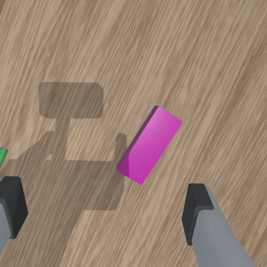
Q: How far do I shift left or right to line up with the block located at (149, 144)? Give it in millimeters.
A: Right 37mm
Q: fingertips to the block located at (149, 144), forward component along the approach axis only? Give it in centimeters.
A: 20.7cm
